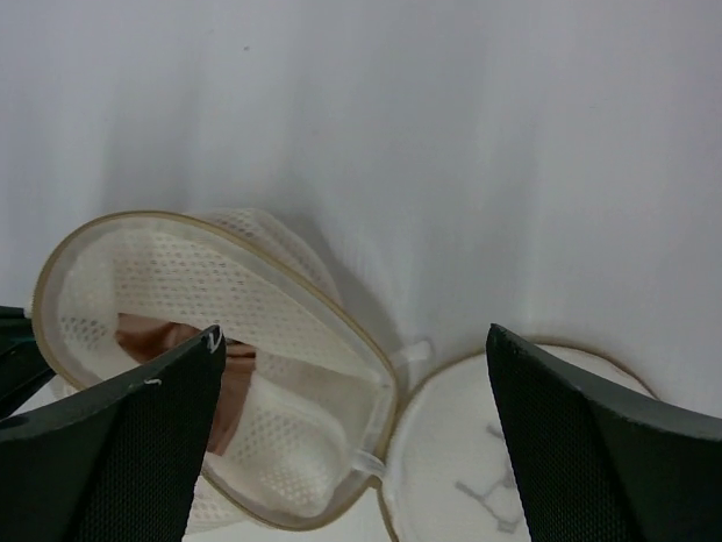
Comparing the drawing near (484, 498) and the laundry bag near (280, 329), the more distant object is the drawing.
Judging by eye, point (124, 466) is 8.5 centimeters from the camera.
In camera coordinates, point (215, 284) has a depth of 21.4 centimeters.
Between point (481, 170) and point (63, 505), the one that comes first in depth is point (63, 505).
In this image, the depth of point (592, 316) is roughly 24.0 centimeters.
Going straight from the drawing near (484, 498) to point (63, 505) covers 23.6 centimeters.
The estimated depth of point (269, 440) from the camera is 22.4 centimeters.
